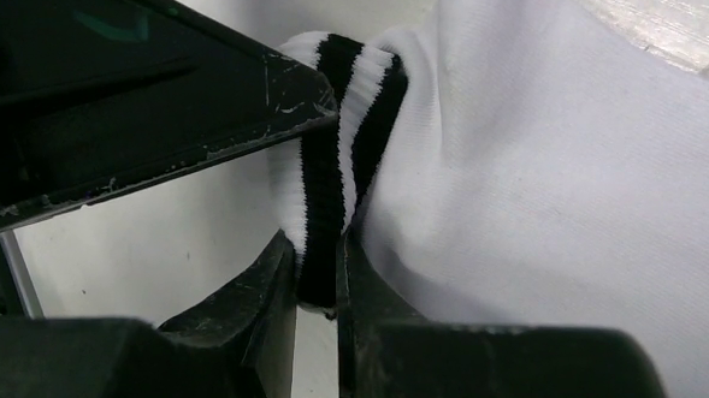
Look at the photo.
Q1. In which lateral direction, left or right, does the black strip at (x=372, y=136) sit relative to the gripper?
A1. right

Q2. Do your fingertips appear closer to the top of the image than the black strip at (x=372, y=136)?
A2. no

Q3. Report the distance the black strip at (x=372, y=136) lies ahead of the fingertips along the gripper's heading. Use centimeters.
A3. 1.7

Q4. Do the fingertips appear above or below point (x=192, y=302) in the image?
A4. above

